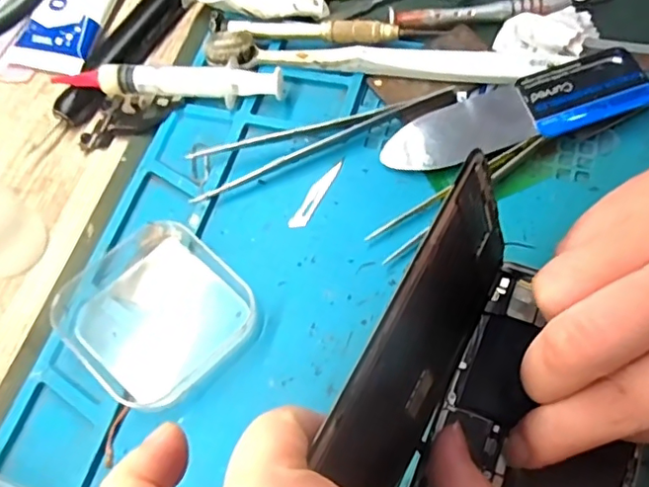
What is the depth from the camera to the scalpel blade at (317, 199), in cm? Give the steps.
Opposite edges: (339, 160), (292, 229)
Physical span across the view ≈ 3.7 cm
Span in the image = √((339 - 292)² + (229 - 160)²) = 83 px
Focal length ≈ 570 px
Depth = focal length · physical span / span in the image = 570 · 3.7 / 83 = 25.4 cm
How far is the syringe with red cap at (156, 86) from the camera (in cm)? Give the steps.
Opposite edges: (57, 80), (284, 85)
Physical span across the view ≈ 11.0 cm
Span in the image = √((284 - 57)² + (85 - 80)²) = 227 px
Depth = focal length · physical span / span in the image = 570 · 11.0 / 227 = 27.6 cm
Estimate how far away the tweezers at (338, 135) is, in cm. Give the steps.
Opposite edges: (192, 199), (448, 90)
Physical span across the view ≈ 12.8 cm
Span in the image = √((448 - 192)² + (199 - 90)²) = 278 px
Depth = focal length · physical span / span in the image = 570 · 12.8 / 278 = 26.2 cm
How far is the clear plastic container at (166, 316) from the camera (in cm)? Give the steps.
Opposite edges: (88, 372), (219, 258)
Physical span across the view ≈ 6.9 cm
Span in the image = √((219 - 88)² + (372 - 258)²) = 174 px
Depth = focal length · physical span / span in the image = 570 · 6.9 / 174 = 22.6 cm
